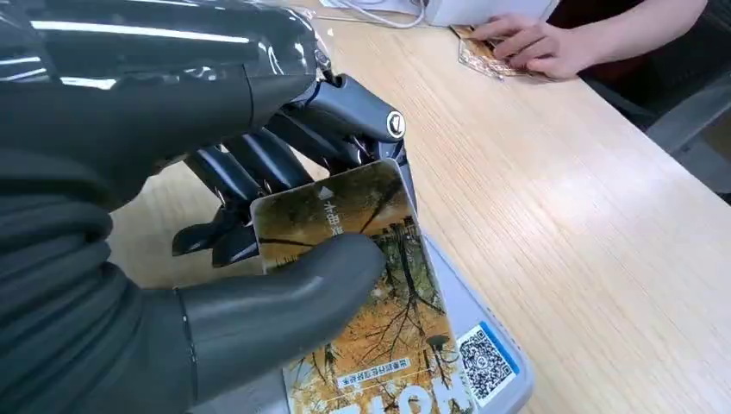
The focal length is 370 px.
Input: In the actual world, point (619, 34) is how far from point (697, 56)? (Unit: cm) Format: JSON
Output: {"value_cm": 31.4}
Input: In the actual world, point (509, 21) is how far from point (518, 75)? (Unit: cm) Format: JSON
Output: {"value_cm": 6.6}
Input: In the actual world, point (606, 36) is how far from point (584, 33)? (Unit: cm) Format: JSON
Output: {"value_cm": 3.3}
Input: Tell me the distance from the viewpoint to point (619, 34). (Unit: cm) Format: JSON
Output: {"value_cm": 44.8}
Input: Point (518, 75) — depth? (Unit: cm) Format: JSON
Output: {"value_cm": 42.0}
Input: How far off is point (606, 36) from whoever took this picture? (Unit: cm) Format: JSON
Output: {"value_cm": 44.2}
